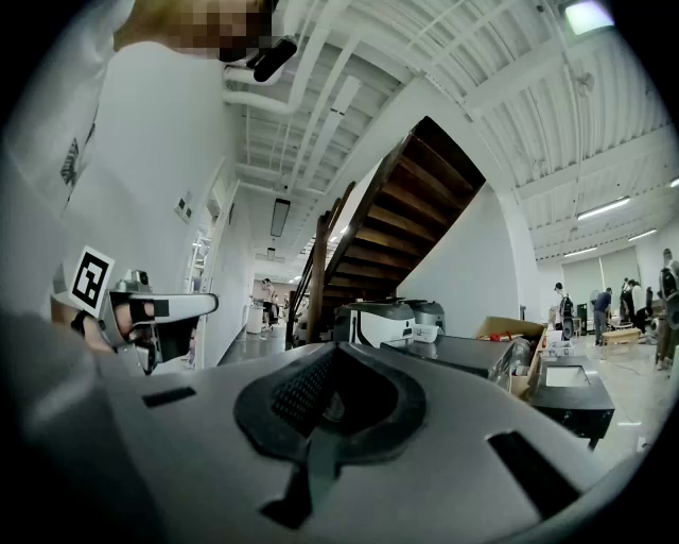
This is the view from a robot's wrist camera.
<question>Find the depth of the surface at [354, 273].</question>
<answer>2.12 m</answer>
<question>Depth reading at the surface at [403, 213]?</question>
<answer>1.67 m</answer>
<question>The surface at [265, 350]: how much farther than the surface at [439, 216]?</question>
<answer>1.09 m</answer>
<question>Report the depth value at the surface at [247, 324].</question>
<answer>4.07 m</answer>
